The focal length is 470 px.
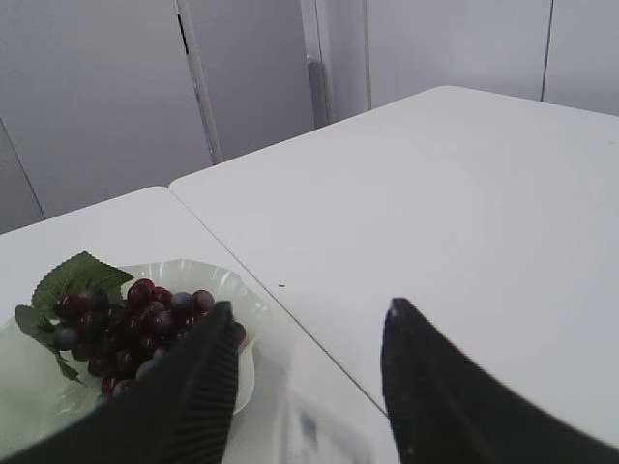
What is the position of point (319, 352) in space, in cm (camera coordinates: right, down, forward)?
(0.6, 11.1, 38.2)

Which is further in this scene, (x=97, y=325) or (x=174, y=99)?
(x=174, y=99)

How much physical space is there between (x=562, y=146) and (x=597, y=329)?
1.192 feet

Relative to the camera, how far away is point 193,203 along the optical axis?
25.82 inches

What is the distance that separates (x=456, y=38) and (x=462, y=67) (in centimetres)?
5.8

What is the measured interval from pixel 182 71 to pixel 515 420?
1.095 m

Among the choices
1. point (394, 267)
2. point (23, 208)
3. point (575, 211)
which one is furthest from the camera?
point (23, 208)

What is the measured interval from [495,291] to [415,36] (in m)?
0.761

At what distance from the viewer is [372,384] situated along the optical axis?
1.139 feet

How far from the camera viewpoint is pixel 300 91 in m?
1.317

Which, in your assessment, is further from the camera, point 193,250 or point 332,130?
point 332,130

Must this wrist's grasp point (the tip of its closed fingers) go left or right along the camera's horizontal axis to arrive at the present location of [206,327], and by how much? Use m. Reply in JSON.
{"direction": "left", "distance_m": 0.021}

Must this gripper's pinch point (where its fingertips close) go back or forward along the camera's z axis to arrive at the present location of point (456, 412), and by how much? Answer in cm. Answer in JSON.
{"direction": "back", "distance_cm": 5.0}

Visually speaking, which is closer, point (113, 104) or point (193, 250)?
point (193, 250)

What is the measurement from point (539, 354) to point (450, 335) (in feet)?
0.208

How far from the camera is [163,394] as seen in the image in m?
0.077

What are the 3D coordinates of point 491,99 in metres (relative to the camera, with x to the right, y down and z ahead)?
(0.329, -0.210, 0.872)

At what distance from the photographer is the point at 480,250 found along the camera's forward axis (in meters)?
0.471

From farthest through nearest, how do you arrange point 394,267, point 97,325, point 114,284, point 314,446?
point 394,267, point 114,284, point 97,325, point 314,446

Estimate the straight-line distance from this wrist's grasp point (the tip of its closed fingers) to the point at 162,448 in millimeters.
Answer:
60

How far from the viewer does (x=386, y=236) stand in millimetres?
516

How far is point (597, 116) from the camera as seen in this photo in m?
0.731

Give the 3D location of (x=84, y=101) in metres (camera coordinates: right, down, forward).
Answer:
(-0.481, -0.237, 1.013)

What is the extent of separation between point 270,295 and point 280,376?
0.345 ft

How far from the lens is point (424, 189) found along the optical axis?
0.598m

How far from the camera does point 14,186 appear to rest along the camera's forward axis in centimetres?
103.9

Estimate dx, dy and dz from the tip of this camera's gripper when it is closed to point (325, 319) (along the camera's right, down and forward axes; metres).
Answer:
(0.013, 0.067, 0.293)
